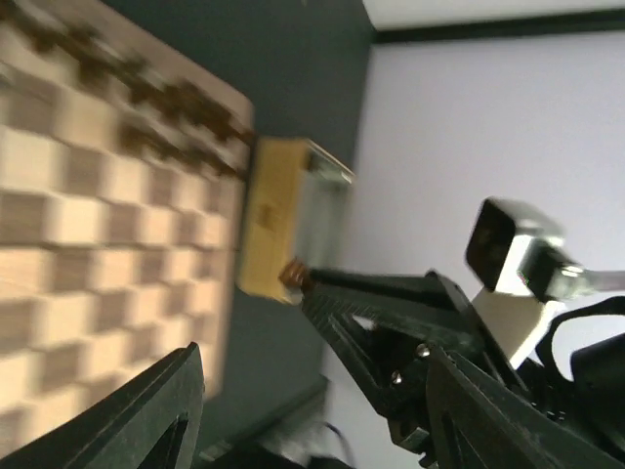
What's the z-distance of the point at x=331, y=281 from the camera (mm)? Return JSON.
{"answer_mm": 200}
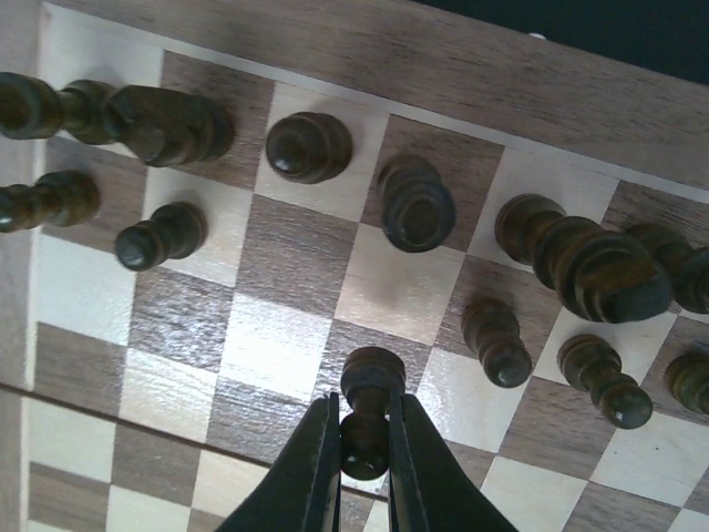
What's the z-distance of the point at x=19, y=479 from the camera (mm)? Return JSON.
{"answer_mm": 159}
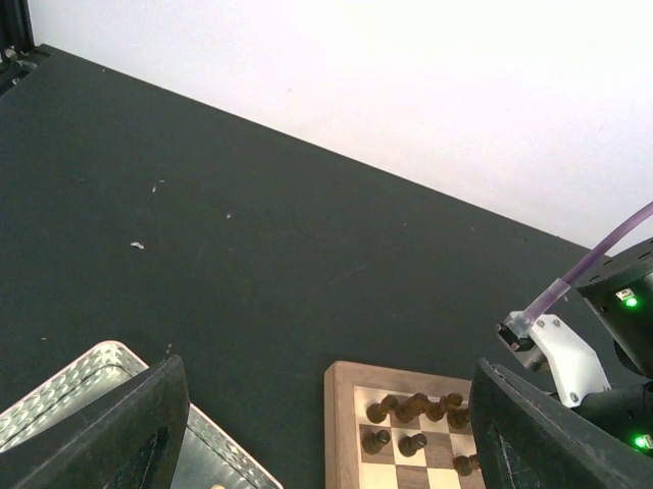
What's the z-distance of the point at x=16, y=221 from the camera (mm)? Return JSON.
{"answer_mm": 360}
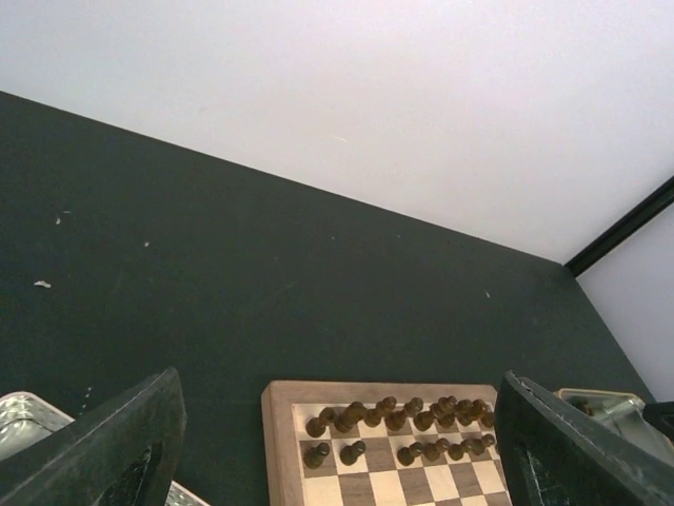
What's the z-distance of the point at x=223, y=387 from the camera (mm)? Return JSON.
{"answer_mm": 378}
